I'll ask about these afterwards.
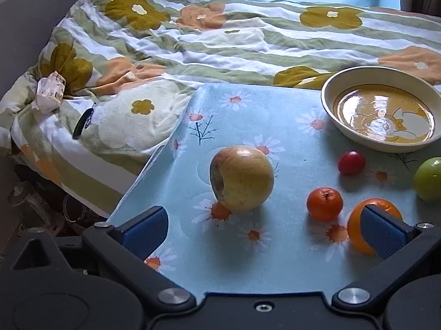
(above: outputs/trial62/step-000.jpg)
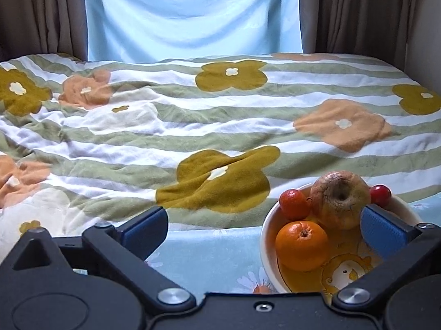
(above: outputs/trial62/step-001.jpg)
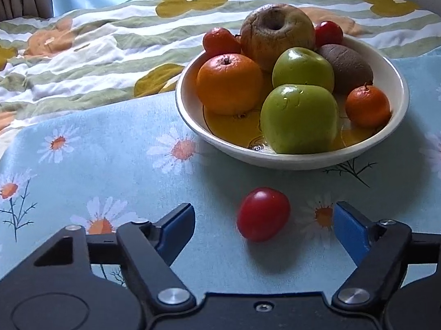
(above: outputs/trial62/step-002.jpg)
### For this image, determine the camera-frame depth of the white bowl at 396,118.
Roughly 20.7 cm

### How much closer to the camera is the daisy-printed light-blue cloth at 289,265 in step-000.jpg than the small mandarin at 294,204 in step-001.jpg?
4.5 cm

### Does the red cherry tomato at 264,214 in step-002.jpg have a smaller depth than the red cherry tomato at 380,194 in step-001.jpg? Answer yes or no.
Yes

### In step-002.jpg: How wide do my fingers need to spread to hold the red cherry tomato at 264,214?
Roughly 3.5 cm

